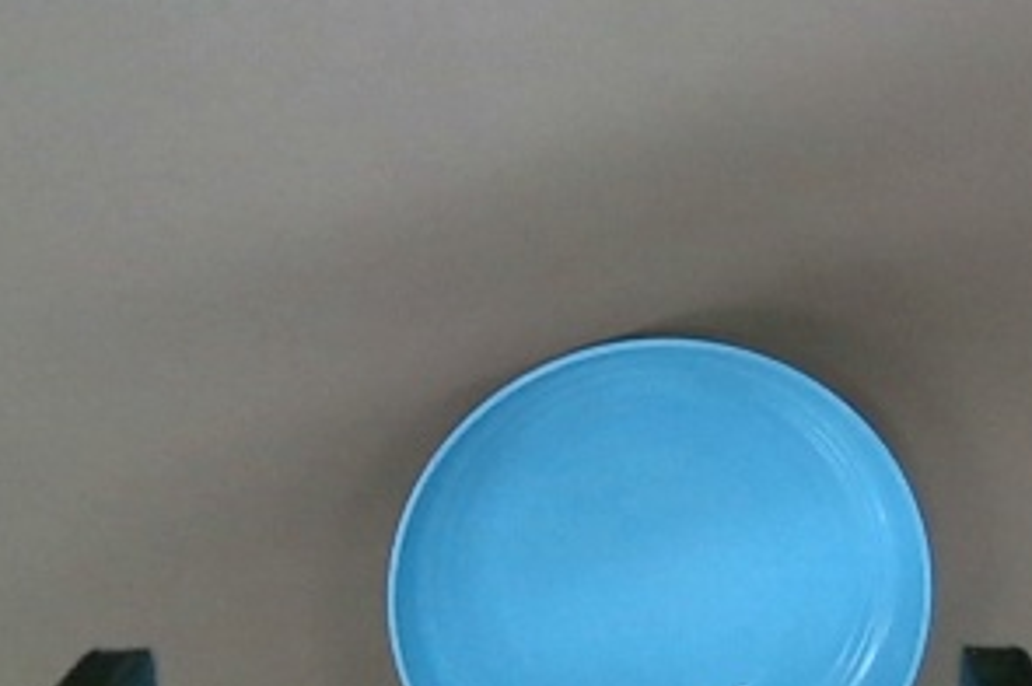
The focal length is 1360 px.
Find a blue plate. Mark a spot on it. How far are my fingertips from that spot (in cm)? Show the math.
Where the fingertips would meet: pixel (562, 678), depth ≈ 16.4 cm
Blue plate: pixel (662, 568), depth ≈ 51.0 cm
Forward = object depth - fingertip depth = 51.0 - 16.4 = 34.6 cm
Right of the fingertips ≈ 1.6 cm
Down from the fingertips ≈ 8.9 cm
Distance = √(forward² + right² + down²) = √(34.6² + 1.6² + 8.9²) = 35.8 cm
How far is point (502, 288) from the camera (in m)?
0.50
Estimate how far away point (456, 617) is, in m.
0.50
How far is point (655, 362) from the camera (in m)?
0.49
